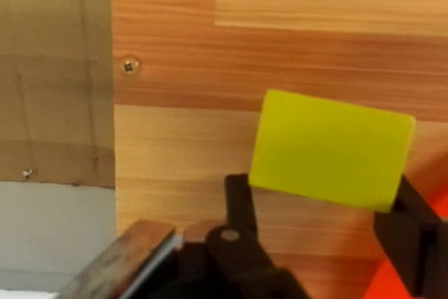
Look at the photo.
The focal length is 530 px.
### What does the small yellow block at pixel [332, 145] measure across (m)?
0.029 m or so.

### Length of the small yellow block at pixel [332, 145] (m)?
I'd put the small yellow block at pixel [332, 145] at 0.043 m.

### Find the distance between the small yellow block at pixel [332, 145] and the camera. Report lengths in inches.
Looks like 6.0 in.

